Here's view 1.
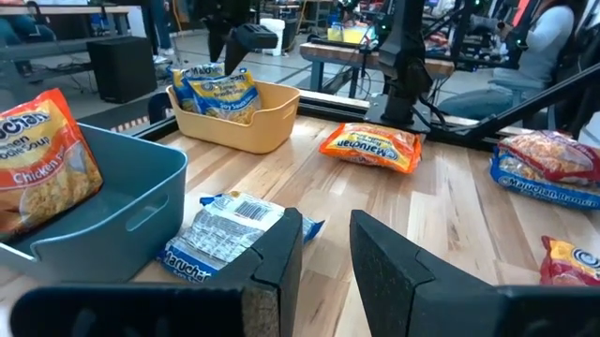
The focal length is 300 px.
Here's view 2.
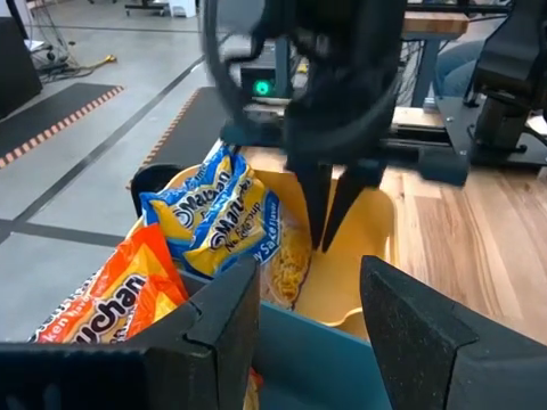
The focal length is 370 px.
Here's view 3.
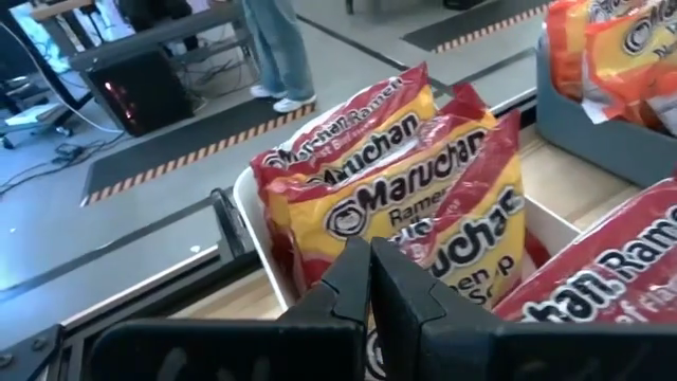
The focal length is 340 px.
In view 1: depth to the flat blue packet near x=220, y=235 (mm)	276
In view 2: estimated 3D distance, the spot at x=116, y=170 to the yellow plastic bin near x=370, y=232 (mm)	2117
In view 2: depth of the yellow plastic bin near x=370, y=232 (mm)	358
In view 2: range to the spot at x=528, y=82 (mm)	413
